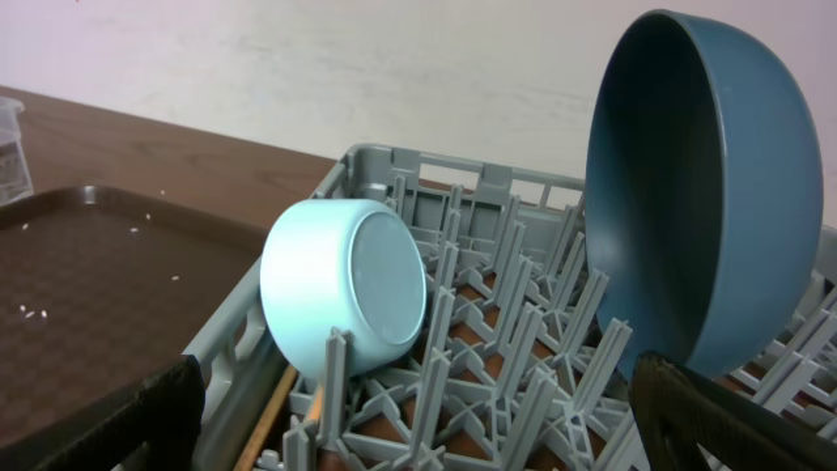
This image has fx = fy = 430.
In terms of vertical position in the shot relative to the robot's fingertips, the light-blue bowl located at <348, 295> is further up.
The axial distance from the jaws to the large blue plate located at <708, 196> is 16.8 centimetres.
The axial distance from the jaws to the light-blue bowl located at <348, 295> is 11.7 centimetres.
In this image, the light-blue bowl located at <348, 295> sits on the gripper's left.
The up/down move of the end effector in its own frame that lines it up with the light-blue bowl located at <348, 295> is 5.1 centimetres down.
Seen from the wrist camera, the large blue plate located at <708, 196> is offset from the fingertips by 17.4 centimetres right.
